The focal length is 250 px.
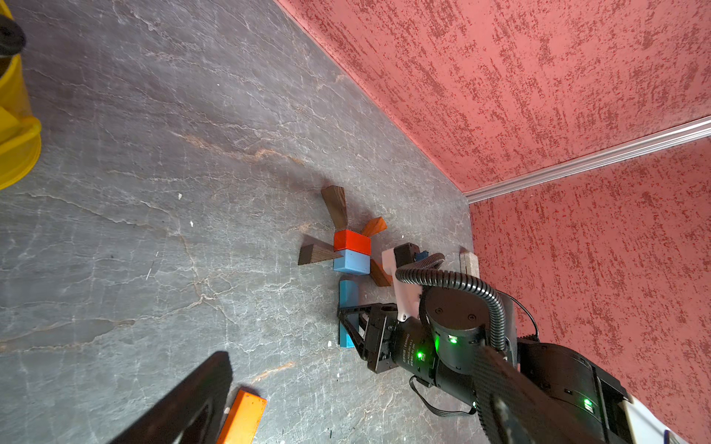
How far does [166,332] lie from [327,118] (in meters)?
0.377

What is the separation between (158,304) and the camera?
0.229 m

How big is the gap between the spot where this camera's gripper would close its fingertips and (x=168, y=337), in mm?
222

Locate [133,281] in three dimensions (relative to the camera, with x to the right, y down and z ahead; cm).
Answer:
(-19.4, 5.1, 22.0)

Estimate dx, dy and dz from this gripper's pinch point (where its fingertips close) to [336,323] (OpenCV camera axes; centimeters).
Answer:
(-2.5, 9.6, 28.1)

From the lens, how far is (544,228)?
2.632 feet

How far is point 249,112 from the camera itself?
34.3 cm

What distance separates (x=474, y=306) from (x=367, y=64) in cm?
51.2

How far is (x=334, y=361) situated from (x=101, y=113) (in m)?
0.371

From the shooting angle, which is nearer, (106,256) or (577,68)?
(106,256)

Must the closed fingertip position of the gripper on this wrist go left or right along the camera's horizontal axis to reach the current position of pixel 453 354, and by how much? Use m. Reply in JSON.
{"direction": "right", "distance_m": 0.089}

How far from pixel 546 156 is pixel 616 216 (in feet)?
0.770

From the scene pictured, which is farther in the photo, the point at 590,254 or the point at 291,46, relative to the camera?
the point at 590,254

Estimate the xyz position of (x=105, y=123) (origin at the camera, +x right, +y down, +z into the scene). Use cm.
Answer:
(-22.8, -8.3, 22.8)

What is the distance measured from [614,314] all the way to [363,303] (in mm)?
696

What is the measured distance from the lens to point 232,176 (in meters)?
0.305

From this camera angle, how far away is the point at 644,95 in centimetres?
57.4

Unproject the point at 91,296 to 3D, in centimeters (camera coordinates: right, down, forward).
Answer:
(-21.0, 5.8, 20.0)

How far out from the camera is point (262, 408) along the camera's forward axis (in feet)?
0.857

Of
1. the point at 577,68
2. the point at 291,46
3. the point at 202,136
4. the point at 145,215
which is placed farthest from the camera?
the point at 577,68

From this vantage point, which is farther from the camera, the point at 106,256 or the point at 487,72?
the point at 487,72

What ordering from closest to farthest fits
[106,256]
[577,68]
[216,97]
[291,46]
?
1. [106,256]
2. [216,97]
3. [291,46]
4. [577,68]

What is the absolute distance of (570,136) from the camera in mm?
699

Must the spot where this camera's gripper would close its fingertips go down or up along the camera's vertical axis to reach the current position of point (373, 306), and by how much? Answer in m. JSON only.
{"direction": "down", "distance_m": 0.051}

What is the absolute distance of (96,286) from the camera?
0.203 m

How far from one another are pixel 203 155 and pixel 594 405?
43.1 cm

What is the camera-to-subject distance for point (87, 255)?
20.3cm
